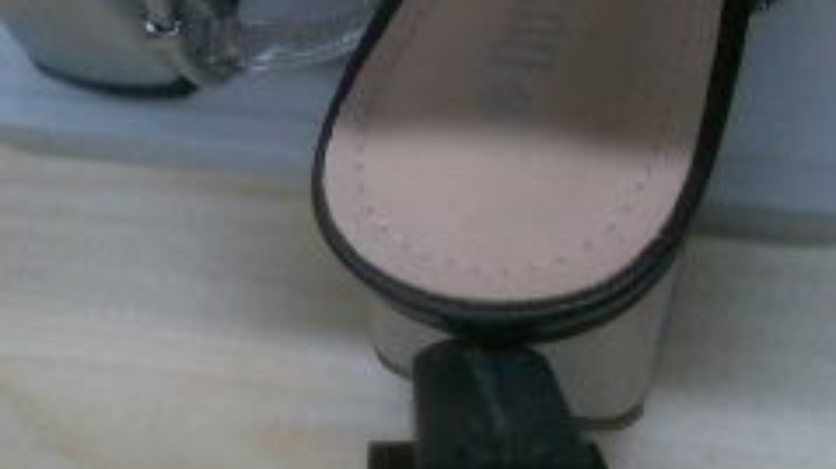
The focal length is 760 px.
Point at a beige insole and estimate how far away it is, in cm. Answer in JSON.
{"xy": [512, 145], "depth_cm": 9.7}
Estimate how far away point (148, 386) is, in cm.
18.3
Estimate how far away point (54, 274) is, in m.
0.195
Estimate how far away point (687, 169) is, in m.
0.091
